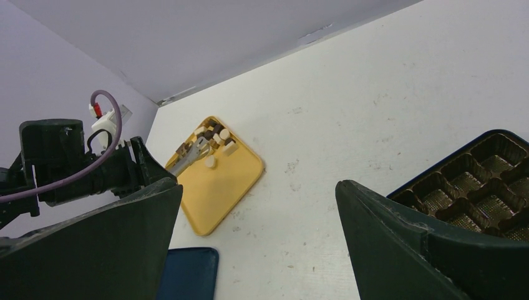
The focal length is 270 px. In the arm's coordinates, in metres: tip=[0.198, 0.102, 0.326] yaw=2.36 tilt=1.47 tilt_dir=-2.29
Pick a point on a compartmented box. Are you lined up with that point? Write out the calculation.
Compartmented box: at (469, 192)
Spot straight below the gripper: (384, 269)
Offset right in the picture ≈ 0.129 m
Offset up in the picture ≈ 0.073 m
Picture right, in the arm's axes = (cos(yaw), sin(yaw)) = (cos(2.36), sin(2.36)) = (-0.710, 0.704)
Picture up, in the arm's axes = (-sin(yaw), cos(yaw)) = (-0.704, -0.710)
Move = offset right × picture right + offset up × picture up = 0.129 × (-0.710, 0.704) + 0.073 × (-0.704, -0.710) = (-0.143, 0.039) m
New position = tip + move = (0.198, 0.102) + (-0.143, 0.039) = (0.055, 0.141) m
Distance to move = √((-0.143)² + 0.039²) = 0.148 m
Lined up (within 0.02 m)? 0.148 ≥ 0.02, so no
